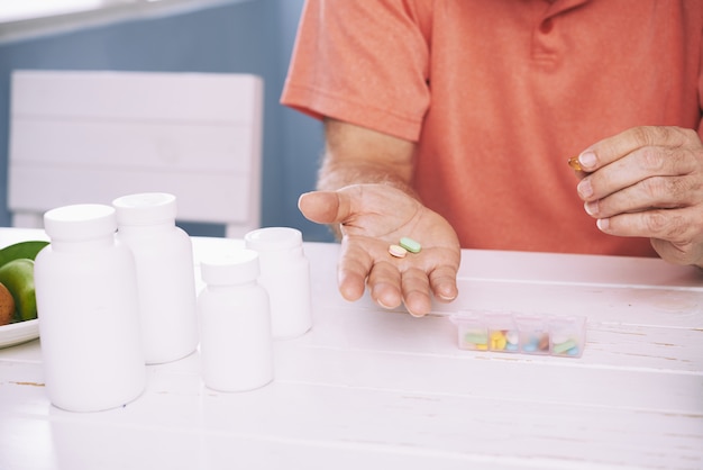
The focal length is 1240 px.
Compare the depth of the surface at <529, 385> and the surface at <416, 219>; which is closer to the camera? -> the surface at <529, 385>
Relative to the camera, is the white chair back at pixel <136, 143> nearer than the pill organizer box at pixel <521, 333>? Return a boolean. -> false
Tell me the distance from the viewpoint to the bottle cap at pixel <80, 222>. Give it in cm. No need to be exact. -> 92 centimeters
Which is further into the scene, the white plastic supplement bottle at pixel <88, 310> or the surface at <610, 60>? -> the surface at <610, 60>
the depth at the surface at <477, 394>? Give it in cm. No need to be exact. -> 98 centimeters
